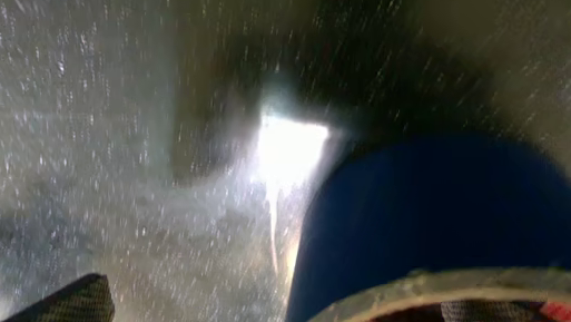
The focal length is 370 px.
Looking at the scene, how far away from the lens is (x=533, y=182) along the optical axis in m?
0.09

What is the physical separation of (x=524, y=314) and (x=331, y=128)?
64 mm

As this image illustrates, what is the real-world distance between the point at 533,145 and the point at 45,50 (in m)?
0.15

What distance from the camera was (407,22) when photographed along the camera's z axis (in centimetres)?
9.1

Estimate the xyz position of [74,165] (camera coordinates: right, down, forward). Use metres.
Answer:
(-0.079, 0.002, 0.133)

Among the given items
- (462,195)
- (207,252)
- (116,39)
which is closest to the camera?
(462,195)

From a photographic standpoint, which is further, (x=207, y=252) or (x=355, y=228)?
(x=207, y=252)

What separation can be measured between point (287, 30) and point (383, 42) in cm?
2.5

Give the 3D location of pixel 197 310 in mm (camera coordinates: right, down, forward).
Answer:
(-40, 67, 162)

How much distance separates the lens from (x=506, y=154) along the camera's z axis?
9.4 cm

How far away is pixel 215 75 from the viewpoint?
107 millimetres

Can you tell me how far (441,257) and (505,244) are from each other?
0.01 m

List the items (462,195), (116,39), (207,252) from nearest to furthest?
(462,195)
(116,39)
(207,252)

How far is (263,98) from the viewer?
0.11 m

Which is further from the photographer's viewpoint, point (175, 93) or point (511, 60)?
point (175, 93)

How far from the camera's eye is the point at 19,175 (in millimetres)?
141

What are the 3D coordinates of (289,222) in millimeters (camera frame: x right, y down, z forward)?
(2, 22, 128)

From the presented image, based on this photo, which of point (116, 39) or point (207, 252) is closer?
point (116, 39)

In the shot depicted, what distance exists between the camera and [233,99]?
11.0 centimetres

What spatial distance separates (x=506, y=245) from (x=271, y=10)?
0.250 feet

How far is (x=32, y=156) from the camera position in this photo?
135 millimetres

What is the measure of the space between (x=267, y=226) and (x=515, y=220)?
0.08m

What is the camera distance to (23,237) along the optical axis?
159mm
